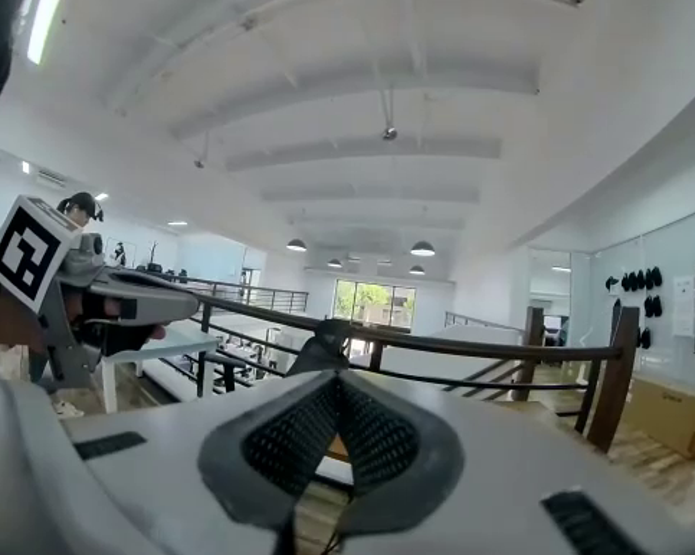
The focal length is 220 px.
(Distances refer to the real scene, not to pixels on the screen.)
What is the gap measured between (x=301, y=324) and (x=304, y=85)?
109.89 inches

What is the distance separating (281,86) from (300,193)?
2.74 meters

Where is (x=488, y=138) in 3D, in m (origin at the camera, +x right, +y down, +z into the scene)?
(2.197, -2.102, 2.664)

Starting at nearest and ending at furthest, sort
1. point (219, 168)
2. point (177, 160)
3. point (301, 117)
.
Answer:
point (301, 117)
point (177, 160)
point (219, 168)

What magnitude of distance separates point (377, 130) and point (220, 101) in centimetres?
237.4

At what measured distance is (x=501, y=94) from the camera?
1649mm

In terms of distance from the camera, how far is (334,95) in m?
2.12

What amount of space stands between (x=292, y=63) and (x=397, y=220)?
13.606 feet

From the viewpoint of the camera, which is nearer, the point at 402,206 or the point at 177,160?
the point at 177,160

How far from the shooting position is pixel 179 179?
348.9 centimetres

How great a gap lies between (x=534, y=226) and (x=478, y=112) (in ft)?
5.47

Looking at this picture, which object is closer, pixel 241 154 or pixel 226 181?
pixel 241 154

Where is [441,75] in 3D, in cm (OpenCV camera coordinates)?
(103.8, -216.8, 171.8)

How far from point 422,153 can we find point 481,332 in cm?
278.4

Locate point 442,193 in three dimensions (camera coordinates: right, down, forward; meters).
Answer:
(1.995, -1.735, 4.167)

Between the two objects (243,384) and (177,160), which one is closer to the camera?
(243,384)

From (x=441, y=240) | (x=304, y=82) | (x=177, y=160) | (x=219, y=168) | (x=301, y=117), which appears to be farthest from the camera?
(x=441, y=240)

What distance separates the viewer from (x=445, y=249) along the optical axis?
5.87 meters

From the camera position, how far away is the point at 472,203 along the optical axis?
13.372 ft

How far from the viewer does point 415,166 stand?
3.54 metres

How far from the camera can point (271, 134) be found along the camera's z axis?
308.9cm

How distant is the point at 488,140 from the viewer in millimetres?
2693

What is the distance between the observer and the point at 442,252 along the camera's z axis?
19.376 ft
